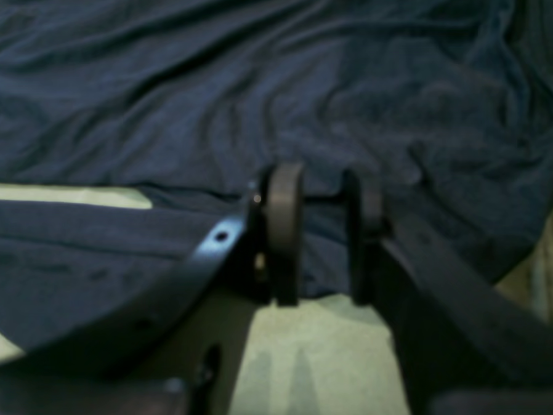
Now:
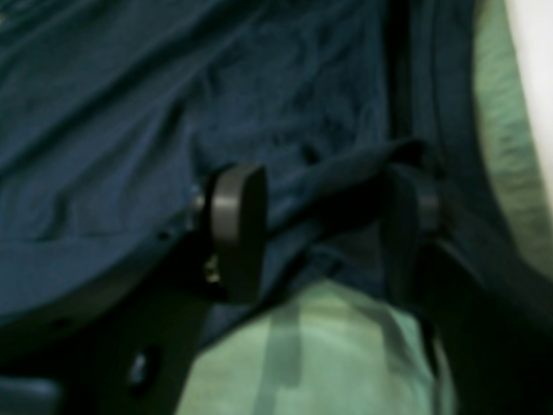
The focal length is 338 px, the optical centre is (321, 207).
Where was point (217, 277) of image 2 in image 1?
on the gripper
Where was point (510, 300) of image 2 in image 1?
on the gripper
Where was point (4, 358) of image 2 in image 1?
on the gripper
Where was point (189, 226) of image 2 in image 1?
on the gripper
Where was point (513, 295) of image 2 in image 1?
on the gripper
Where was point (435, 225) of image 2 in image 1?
on the gripper
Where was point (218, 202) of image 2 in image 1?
moved
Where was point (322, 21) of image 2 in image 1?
out of view
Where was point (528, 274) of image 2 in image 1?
on the gripper
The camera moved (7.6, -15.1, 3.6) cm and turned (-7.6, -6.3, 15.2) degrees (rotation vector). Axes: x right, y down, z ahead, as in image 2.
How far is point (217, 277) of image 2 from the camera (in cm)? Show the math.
In image 1: it moves with the camera, so can't triangulate
Depth by eye ≈ 9.0 cm
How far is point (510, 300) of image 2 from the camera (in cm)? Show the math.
In image 1: it moves with the camera, so can't triangulate
Depth by eye ≈ 5.8 cm
